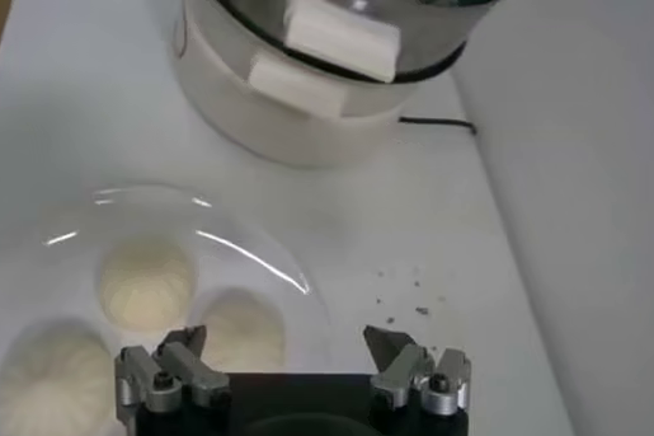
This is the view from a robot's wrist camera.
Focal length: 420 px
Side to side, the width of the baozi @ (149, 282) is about 7.9 cm.
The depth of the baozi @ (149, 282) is 36.6 cm.
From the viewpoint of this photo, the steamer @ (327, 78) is 32.5 cm away.
